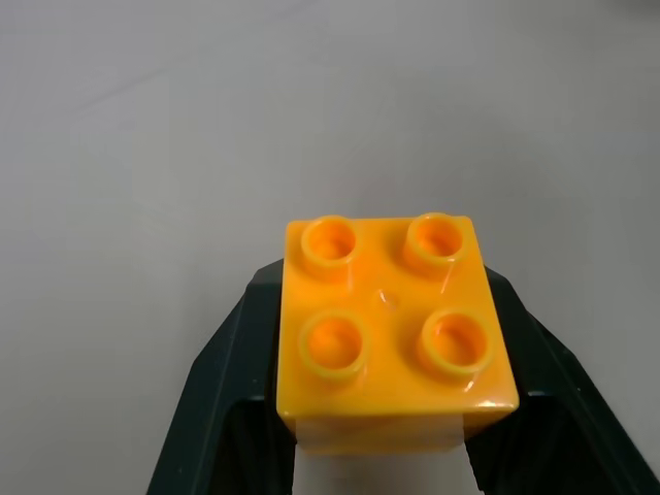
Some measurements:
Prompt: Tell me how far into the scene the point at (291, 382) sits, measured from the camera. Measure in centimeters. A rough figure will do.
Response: I'd estimate 6 cm.

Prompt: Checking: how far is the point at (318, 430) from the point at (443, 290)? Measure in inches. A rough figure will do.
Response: The distance is about 1 in.

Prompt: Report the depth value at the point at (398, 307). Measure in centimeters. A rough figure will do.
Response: The camera is 6 cm from the point at (398, 307).

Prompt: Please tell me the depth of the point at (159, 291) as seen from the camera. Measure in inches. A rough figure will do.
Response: Maybe 5 in.

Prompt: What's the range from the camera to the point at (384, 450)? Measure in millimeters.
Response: That's 73 mm.

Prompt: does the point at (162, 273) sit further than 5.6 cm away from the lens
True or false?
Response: True.

